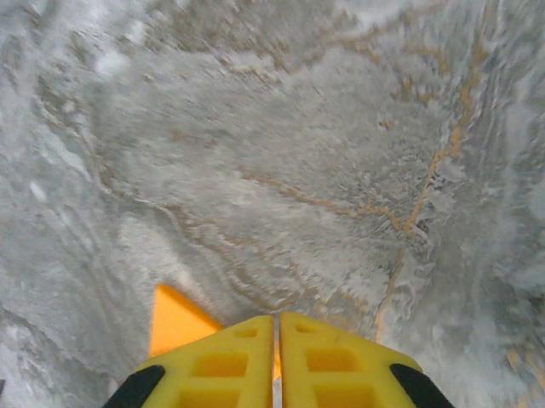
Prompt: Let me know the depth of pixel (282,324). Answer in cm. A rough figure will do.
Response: 8 centimeters.

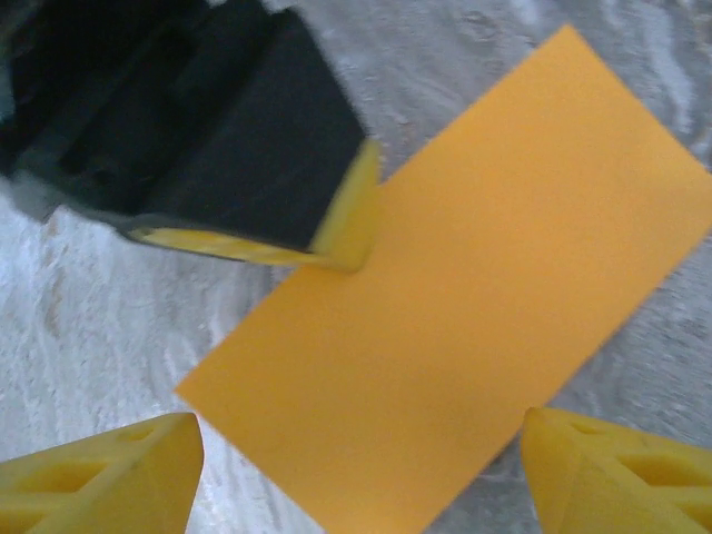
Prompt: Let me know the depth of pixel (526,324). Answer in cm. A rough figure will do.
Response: 15 centimeters.

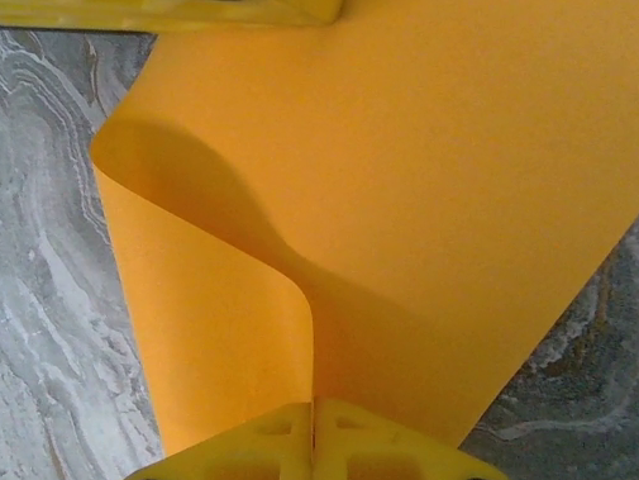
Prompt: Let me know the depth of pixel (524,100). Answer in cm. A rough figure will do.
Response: 8 centimeters.

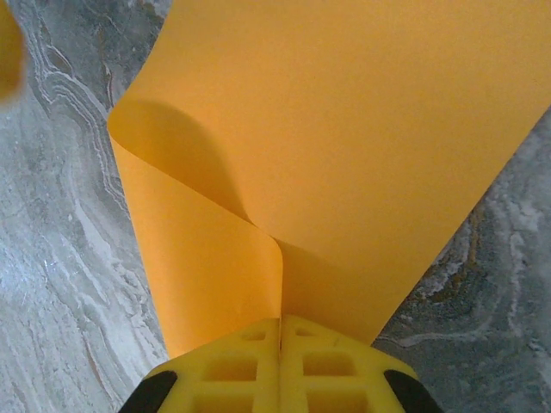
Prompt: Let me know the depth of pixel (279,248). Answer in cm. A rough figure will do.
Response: 9 centimeters.

